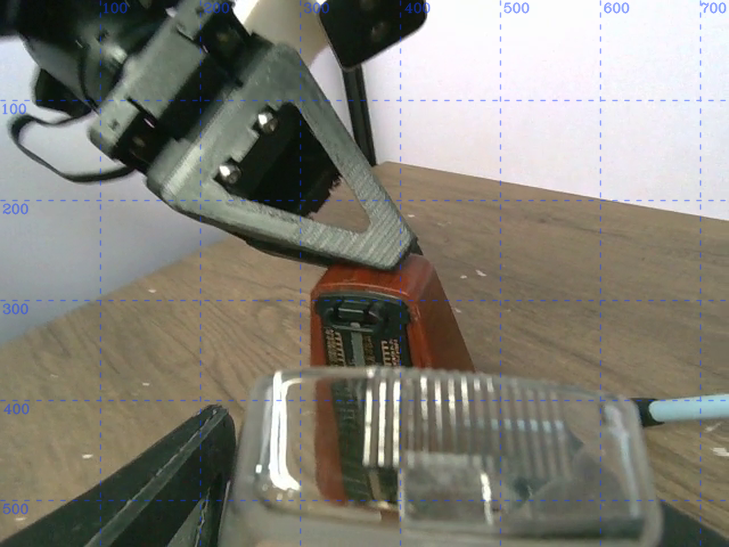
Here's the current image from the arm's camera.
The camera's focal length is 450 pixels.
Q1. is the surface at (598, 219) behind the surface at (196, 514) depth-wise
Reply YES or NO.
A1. YES

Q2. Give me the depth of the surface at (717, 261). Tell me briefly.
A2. Roughly 17.4 in.

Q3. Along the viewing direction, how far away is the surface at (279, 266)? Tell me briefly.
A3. 23.0 in, roughly.

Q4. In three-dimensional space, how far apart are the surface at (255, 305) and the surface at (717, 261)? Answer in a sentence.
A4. They're about 19.2 in apart.

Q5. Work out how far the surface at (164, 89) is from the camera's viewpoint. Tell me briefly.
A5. About 5.5 in.

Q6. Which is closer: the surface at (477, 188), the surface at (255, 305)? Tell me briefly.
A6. The surface at (255, 305).

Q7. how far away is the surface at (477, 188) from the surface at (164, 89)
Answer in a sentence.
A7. It's about 24.0 in.

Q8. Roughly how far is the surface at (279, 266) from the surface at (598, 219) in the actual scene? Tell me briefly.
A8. 16.1 in or so.

